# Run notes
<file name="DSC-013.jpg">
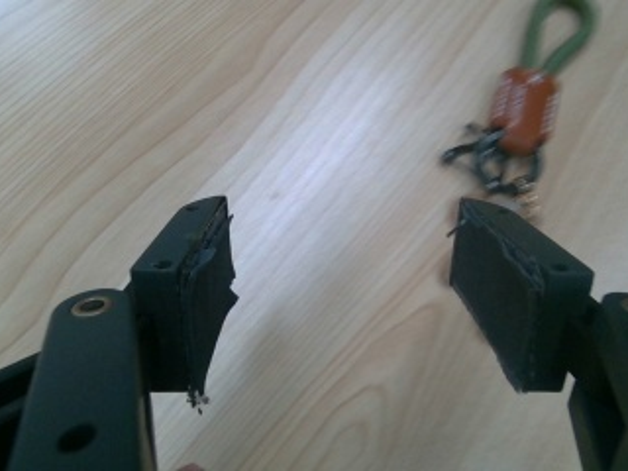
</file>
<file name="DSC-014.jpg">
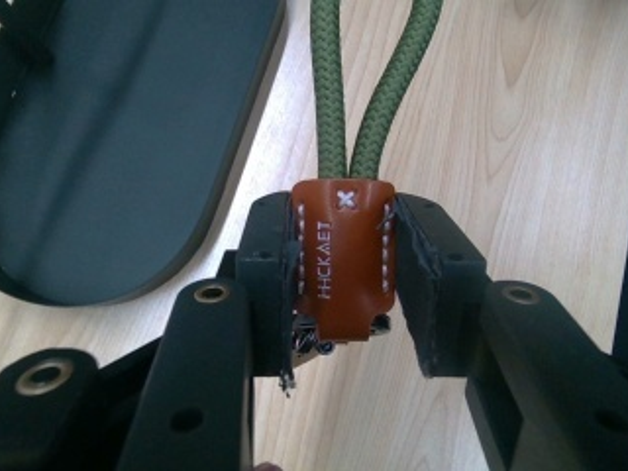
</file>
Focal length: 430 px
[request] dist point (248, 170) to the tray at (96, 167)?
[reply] It comes to 0.097 m.
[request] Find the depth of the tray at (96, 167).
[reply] I'd say 0.274 m.
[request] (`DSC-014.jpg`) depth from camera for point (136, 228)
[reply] Around 0.268 m.
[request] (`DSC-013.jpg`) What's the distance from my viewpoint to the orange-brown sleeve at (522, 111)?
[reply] Depth: 0.179 m.
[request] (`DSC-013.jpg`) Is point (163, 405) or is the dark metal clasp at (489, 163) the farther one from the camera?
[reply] The more distant is the dark metal clasp at (489, 163).
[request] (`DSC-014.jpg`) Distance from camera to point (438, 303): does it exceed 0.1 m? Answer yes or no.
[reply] no
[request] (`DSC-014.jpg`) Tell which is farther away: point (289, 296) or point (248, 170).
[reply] My answer is point (248, 170).
